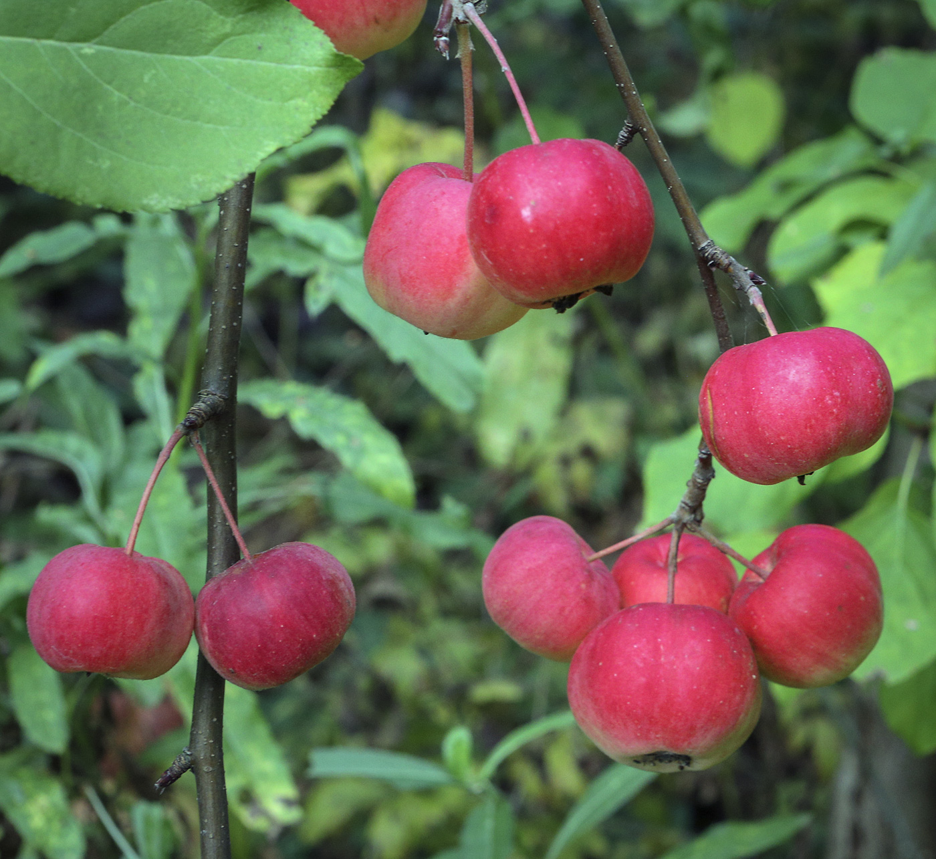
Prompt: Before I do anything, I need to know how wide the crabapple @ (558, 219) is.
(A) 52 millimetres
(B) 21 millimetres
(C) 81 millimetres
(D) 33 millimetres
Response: D

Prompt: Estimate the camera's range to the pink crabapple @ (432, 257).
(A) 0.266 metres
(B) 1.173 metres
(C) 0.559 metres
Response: A

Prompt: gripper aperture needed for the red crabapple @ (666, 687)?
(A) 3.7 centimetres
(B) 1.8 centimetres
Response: A

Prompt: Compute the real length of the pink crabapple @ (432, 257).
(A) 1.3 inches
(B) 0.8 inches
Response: A

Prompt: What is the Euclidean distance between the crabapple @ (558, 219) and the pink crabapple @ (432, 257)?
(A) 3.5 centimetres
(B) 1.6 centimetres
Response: A

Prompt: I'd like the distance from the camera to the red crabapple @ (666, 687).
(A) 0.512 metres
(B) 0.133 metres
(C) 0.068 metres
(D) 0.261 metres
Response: D

